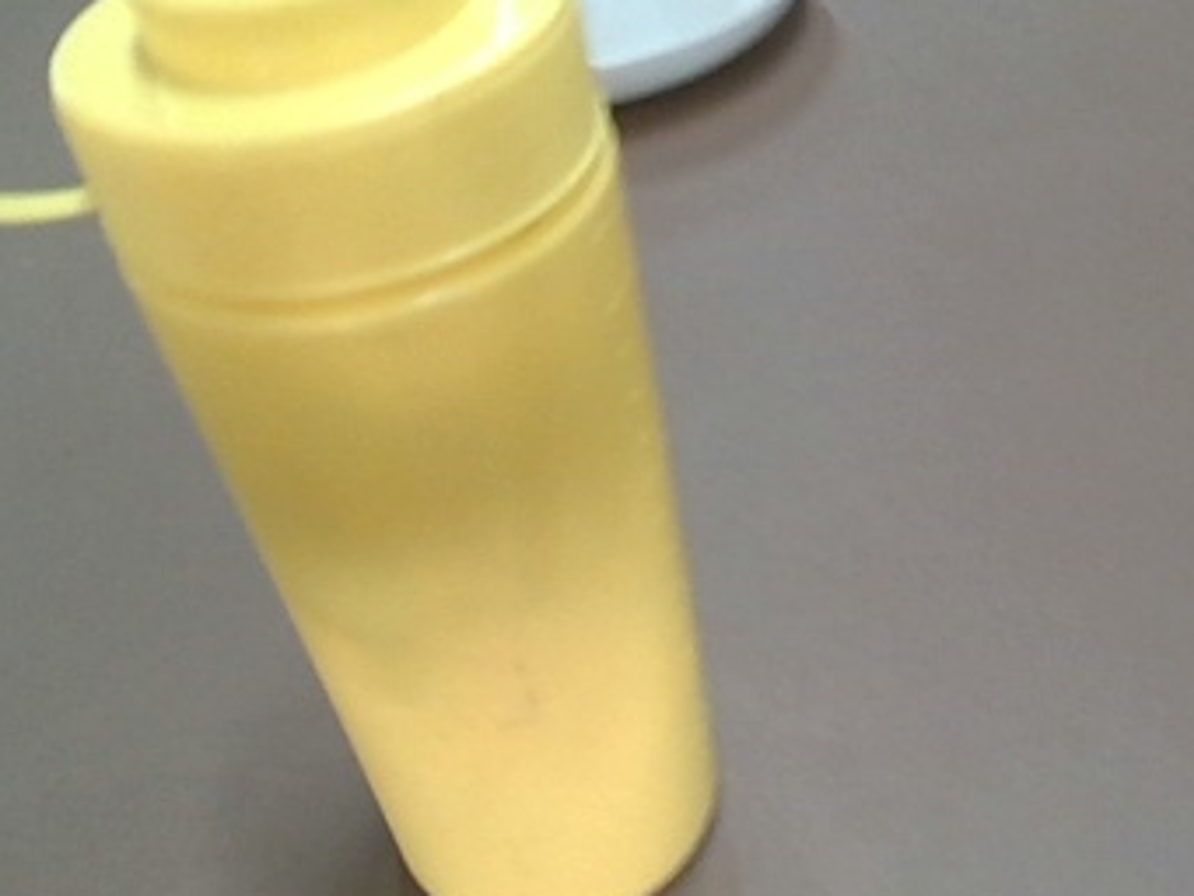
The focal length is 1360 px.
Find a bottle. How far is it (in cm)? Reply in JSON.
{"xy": [327, 103], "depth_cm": 13.7}
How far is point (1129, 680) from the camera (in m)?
0.274
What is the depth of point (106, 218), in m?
0.151
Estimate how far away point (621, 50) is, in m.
0.482
